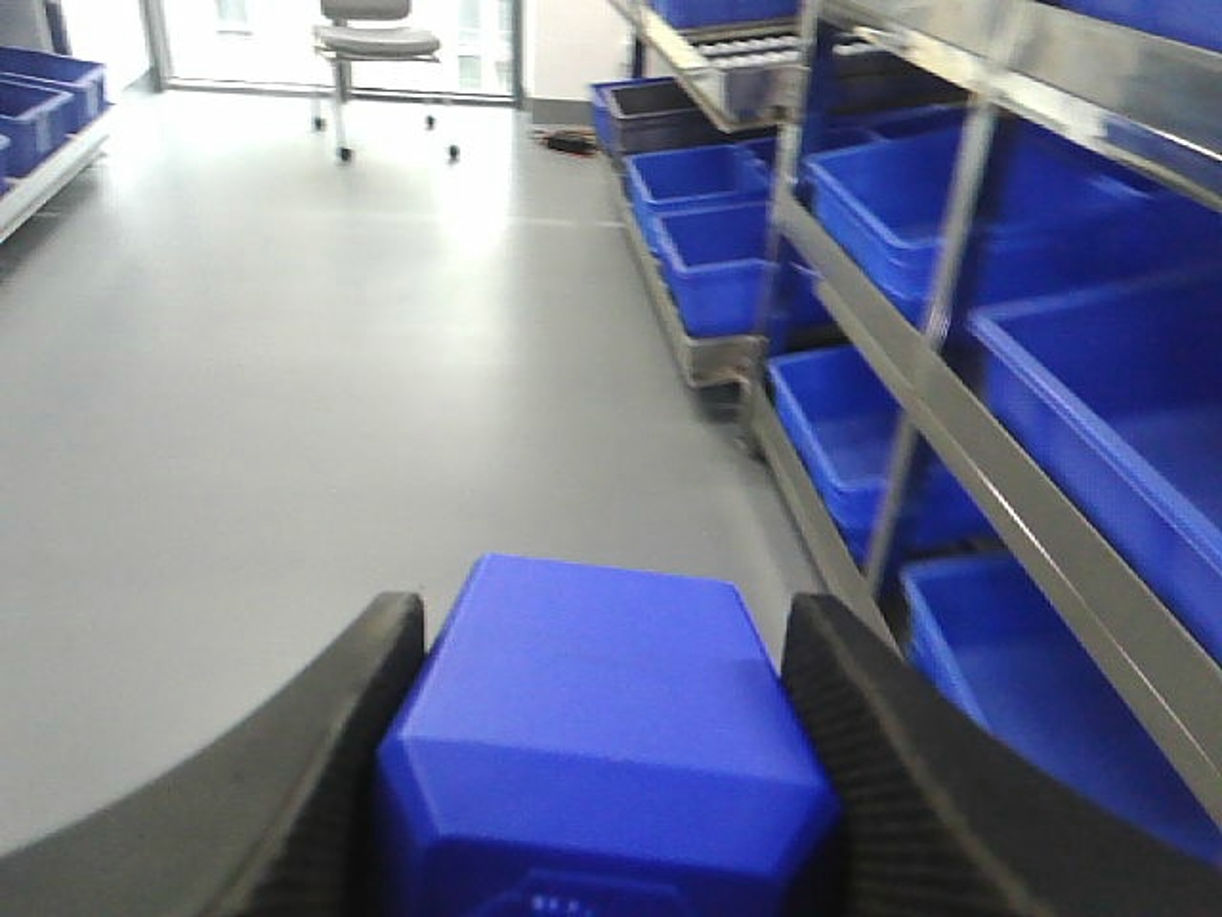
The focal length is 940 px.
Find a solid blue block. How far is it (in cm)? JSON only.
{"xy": [596, 753], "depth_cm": 9.5}
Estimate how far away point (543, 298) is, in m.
2.680
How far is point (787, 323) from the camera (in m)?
1.904
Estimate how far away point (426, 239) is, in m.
3.021
